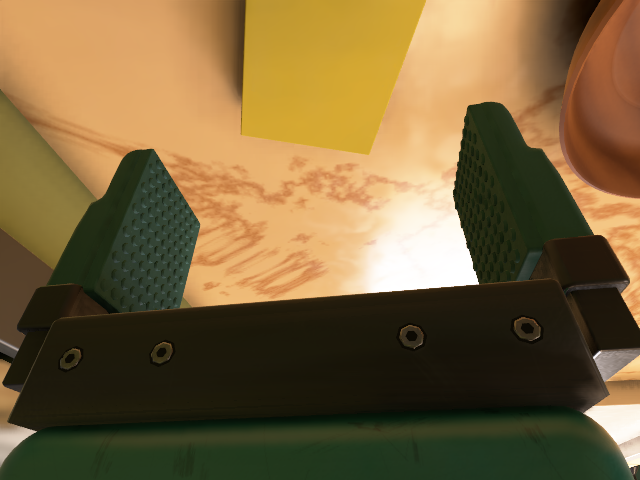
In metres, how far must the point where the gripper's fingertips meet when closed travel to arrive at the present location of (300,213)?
0.196

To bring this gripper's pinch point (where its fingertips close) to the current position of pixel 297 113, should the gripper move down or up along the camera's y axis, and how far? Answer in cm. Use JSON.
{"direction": "up", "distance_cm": 4.9}

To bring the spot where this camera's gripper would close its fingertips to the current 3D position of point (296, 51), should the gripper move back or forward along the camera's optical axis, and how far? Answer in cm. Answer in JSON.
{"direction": "forward", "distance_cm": 6.0}

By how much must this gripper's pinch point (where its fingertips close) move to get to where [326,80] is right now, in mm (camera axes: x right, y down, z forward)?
(6, -61, 72)

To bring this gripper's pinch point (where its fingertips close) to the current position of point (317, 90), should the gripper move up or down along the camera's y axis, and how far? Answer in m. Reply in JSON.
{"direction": "up", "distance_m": 0.058}

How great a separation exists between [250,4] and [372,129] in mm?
91

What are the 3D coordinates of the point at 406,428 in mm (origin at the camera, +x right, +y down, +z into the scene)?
(12, 27, 54)

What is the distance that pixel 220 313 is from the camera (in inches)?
2.78

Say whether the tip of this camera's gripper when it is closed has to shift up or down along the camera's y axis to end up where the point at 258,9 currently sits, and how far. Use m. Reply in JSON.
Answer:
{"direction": "up", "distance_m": 0.083}

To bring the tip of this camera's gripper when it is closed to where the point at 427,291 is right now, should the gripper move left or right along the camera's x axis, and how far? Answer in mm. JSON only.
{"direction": "right", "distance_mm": 21}

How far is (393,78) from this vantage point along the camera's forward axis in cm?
20.1

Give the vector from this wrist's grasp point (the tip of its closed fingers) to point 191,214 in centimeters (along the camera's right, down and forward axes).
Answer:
(-4.5, 1.3, 1.2)

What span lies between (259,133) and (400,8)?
3.91 inches

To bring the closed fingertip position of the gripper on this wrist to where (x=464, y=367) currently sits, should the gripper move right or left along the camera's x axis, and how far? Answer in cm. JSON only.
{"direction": "right", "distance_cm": 2.4}

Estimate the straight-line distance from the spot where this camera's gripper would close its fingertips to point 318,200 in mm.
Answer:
184

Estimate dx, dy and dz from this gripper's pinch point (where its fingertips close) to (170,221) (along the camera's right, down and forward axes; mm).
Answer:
(-46, 16, -4)

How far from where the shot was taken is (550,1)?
7.78 inches

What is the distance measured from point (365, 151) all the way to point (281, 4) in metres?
0.095

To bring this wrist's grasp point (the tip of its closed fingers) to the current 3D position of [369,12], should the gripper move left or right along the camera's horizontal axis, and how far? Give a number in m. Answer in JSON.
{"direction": "right", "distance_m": 0.025}

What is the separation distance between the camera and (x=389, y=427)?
0.180 feet
